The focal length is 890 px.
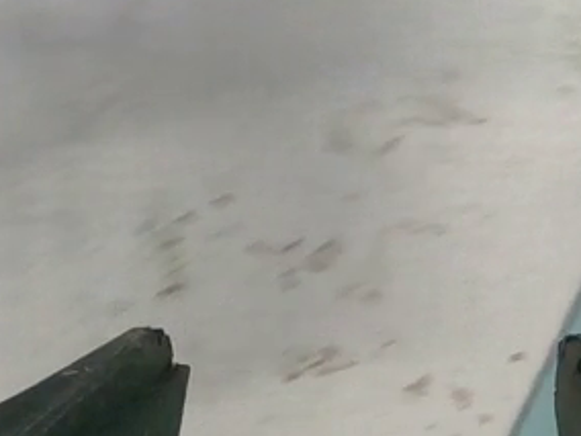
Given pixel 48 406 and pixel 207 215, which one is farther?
pixel 207 215

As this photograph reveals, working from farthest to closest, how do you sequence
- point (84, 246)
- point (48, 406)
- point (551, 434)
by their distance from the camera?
point (551, 434)
point (84, 246)
point (48, 406)

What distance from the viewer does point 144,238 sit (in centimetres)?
21.2

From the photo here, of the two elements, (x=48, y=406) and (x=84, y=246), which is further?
(x=84, y=246)

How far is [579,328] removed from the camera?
0.264 metres

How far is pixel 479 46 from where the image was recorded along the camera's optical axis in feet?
0.708

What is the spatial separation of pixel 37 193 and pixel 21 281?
0.072 feet

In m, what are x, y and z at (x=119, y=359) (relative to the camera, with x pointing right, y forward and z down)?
(-0.024, 0.127, 0.020)

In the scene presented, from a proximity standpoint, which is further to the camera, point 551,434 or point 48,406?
point 551,434

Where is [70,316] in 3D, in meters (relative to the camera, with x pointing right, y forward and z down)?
(-0.051, 0.215, 0.023)

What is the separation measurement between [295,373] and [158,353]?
0.108m

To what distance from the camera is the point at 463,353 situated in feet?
0.838

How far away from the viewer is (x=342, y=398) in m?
0.249

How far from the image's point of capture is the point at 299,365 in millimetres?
240

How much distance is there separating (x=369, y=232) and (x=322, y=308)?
0.024 m

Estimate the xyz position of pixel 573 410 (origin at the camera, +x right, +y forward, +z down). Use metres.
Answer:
(0.044, 0.132, 0.030)

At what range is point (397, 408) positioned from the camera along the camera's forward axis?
0.843ft

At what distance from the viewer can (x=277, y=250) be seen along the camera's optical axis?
223mm

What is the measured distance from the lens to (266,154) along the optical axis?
212 millimetres

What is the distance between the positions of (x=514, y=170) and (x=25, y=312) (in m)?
0.128

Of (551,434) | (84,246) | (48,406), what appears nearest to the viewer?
(48,406)

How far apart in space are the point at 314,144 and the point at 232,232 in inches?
1.15

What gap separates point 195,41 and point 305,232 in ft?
0.182
